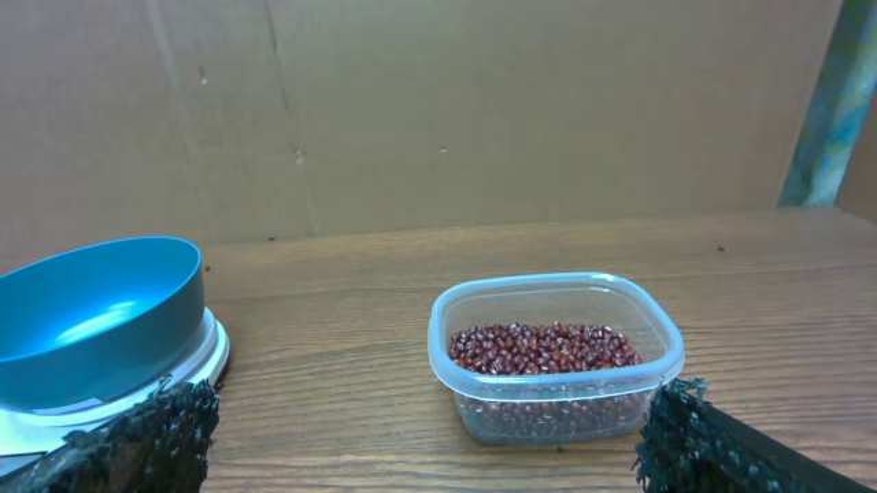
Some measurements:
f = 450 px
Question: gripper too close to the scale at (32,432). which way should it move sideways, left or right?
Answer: right

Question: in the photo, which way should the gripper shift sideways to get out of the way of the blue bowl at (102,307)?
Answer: right

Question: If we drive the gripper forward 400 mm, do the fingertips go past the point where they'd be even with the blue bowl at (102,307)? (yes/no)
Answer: yes

